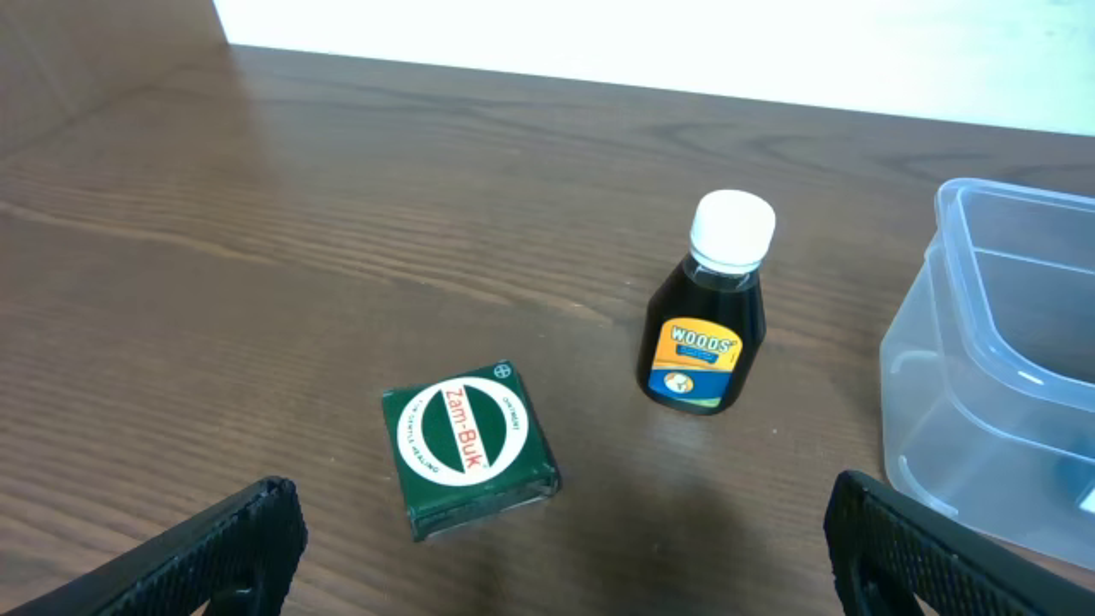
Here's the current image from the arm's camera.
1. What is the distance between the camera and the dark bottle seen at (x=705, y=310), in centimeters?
23.6 cm
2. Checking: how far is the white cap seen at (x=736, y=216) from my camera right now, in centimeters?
21.5 cm
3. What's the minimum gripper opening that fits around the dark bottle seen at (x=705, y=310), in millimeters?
46 mm
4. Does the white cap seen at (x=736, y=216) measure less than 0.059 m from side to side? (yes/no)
yes
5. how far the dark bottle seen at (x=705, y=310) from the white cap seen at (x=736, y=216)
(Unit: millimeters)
43 mm
